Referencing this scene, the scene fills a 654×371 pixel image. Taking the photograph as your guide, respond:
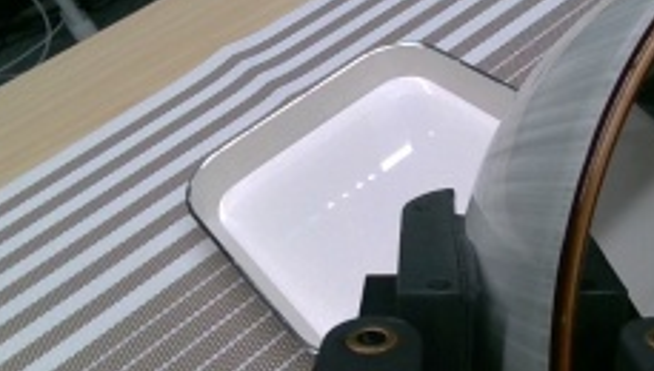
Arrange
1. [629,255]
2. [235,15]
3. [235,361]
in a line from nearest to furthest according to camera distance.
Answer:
1. [629,255]
2. [235,361]
3. [235,15]

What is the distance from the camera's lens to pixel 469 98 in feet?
1.034

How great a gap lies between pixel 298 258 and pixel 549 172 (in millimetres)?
214

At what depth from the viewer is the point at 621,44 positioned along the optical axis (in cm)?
7.4

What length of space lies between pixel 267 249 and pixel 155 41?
0.794 feet

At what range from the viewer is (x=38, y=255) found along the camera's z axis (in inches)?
13.49

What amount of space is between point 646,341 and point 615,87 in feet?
0.098

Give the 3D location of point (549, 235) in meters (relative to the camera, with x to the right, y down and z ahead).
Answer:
(0.026, 0.006, 0.070)

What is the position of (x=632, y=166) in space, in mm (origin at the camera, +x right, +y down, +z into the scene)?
(71, -5, 135)

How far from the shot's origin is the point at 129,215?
342mm

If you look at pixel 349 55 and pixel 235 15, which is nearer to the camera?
pixel 349 55

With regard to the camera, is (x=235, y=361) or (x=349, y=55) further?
(x=349, y=55)

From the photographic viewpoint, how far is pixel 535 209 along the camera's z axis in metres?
0.075

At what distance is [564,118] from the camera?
0.077 metres

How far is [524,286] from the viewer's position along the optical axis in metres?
0.072

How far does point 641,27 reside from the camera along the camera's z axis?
0.072m

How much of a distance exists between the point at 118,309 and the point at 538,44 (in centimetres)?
25.4

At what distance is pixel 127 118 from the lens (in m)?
0.409

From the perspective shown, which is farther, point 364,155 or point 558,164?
point 364,155

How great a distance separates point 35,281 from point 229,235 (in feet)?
0.336

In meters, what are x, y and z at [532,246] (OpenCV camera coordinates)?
(0.025, 0.007, 0.073)

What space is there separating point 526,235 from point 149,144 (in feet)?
1.090

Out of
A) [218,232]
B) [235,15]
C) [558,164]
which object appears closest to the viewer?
[558,164]
